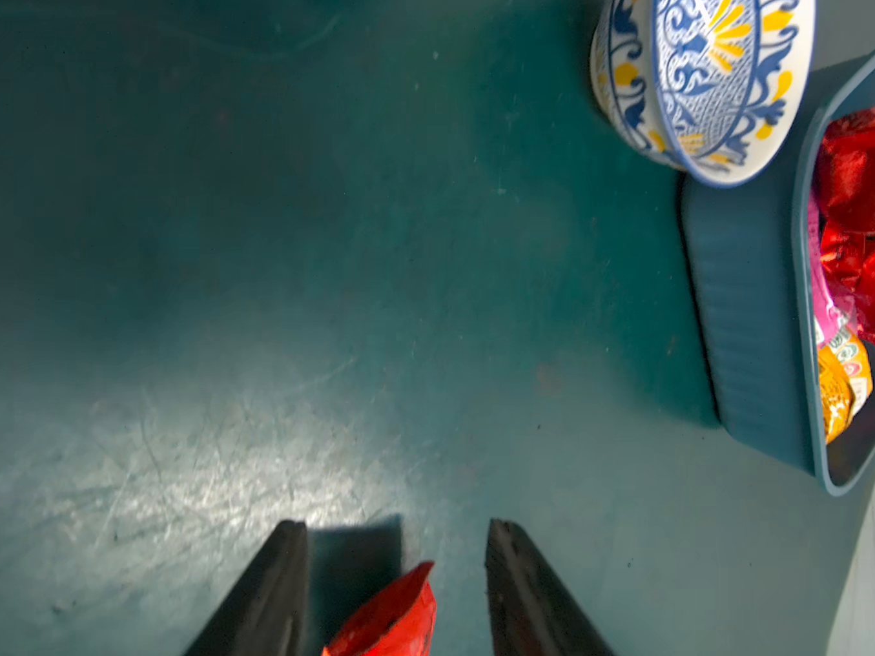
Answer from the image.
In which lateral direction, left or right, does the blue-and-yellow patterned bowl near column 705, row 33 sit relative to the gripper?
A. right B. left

A

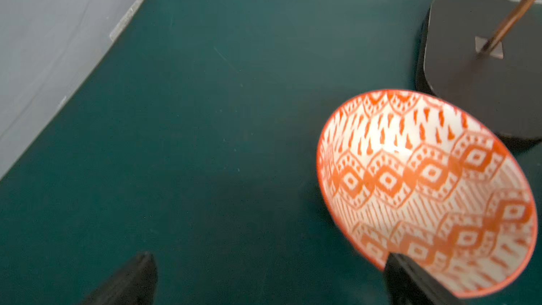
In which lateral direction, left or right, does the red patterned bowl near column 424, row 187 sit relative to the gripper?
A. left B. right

B

